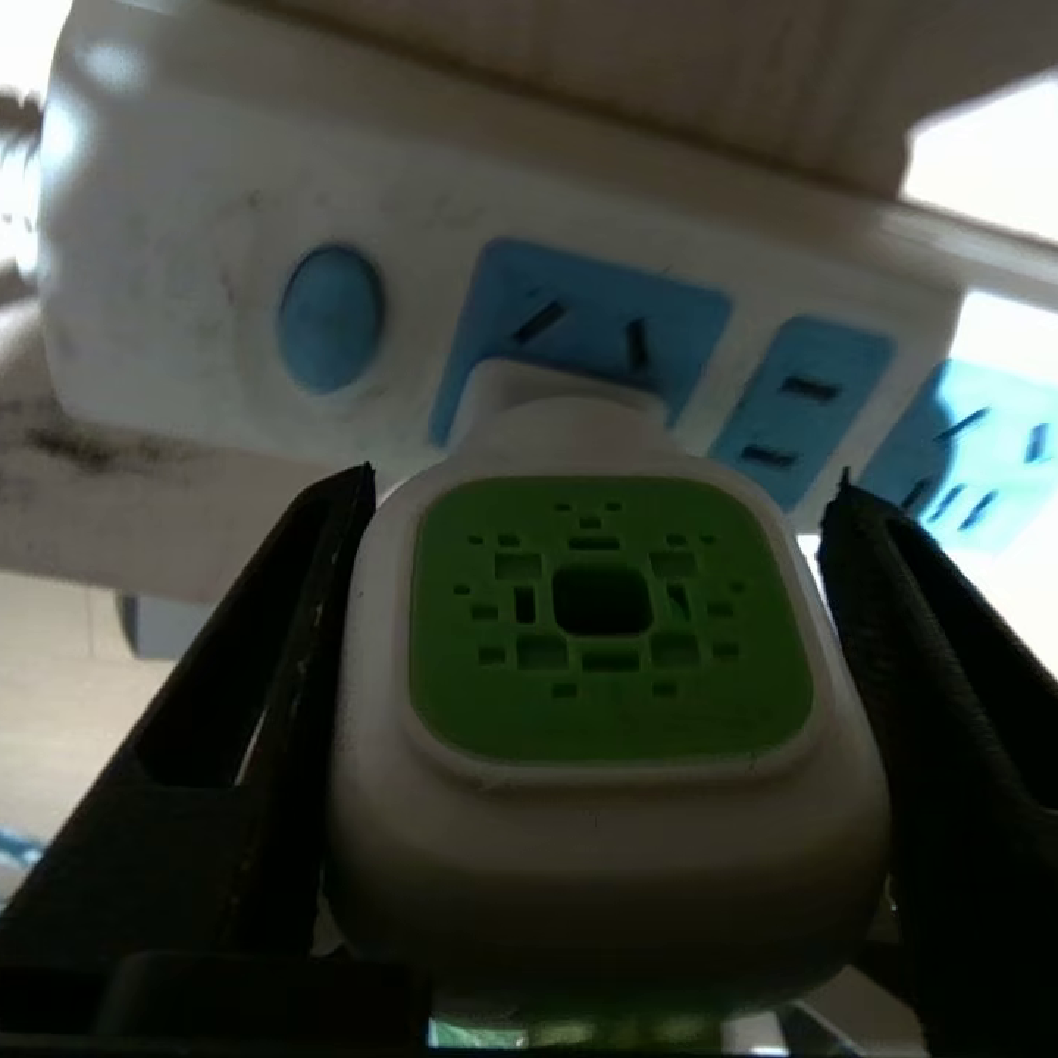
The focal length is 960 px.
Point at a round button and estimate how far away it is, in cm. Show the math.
Location: (329, 318)
Opposite edges: (330, 244), (330, 391)
Size in the image = 391 - 244 = 147 px
Physical size ≈ 2.0 cm
Distance = focal length * physical size / size in the image = 960 * 2.0 / 147 = 13.1 cm
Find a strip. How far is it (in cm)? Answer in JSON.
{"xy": [200, 294], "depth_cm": 12.7}
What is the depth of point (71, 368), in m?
0.132
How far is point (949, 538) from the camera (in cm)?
16.0
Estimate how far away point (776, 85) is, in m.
0.141
